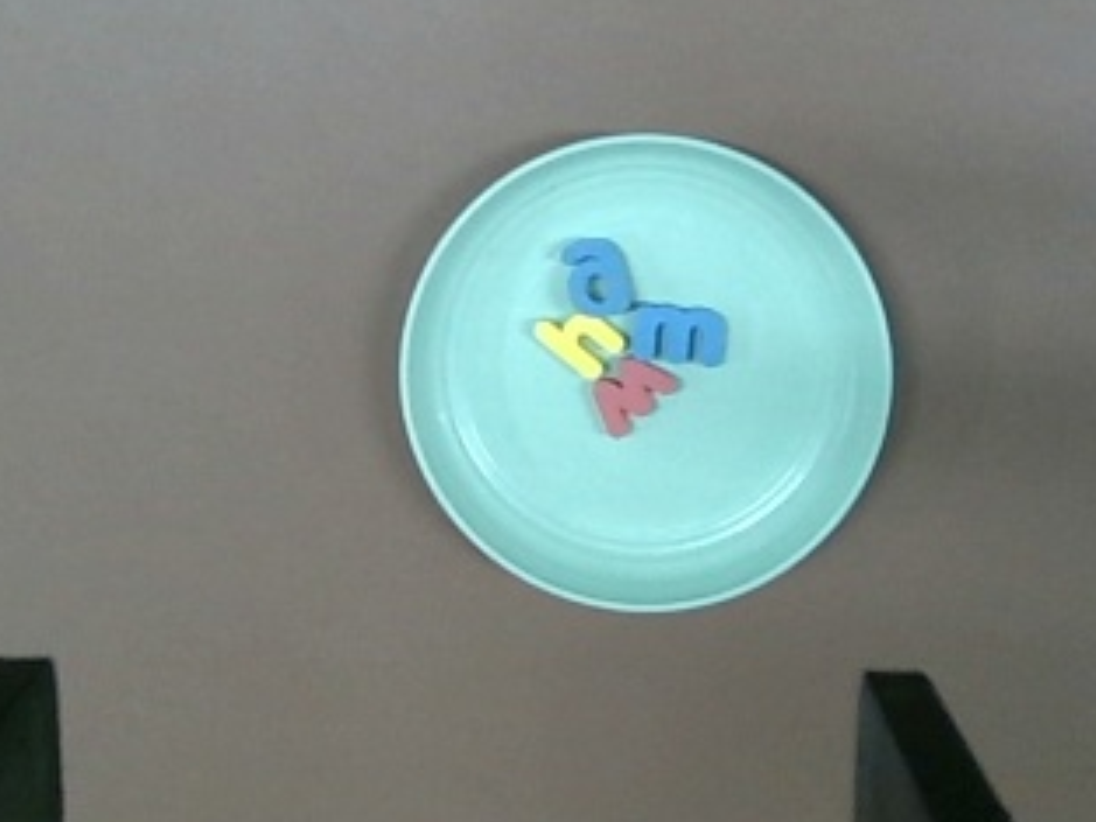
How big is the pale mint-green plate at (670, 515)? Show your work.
Physical size ≈ 20.1 cm
Edges: (400, 374), (891, 374)
Size in the image = 891 - 400 = 491 px
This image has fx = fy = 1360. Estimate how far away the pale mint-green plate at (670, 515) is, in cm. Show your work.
Depth = focal length · physical size / size in the image = 1360 · 20.1 / 491 = 55.7 cm
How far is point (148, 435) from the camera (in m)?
0.598
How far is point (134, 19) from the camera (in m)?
0.575
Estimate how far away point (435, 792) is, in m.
0.612
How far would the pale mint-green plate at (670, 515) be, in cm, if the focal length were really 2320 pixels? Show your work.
Depth = focal length · physical size / size in the image = 2320 · 20.1 / 491 = 95.0 cm
